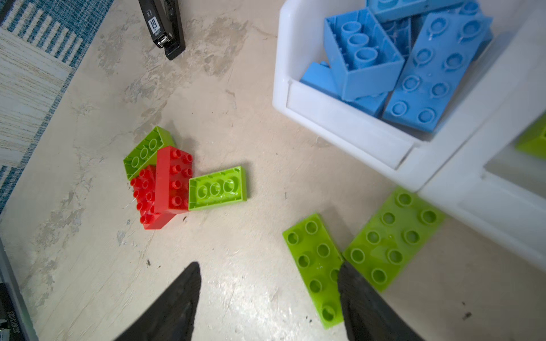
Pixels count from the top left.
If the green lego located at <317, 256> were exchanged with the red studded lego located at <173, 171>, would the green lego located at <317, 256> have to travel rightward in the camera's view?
no
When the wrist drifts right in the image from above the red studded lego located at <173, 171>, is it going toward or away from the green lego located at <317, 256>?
toward
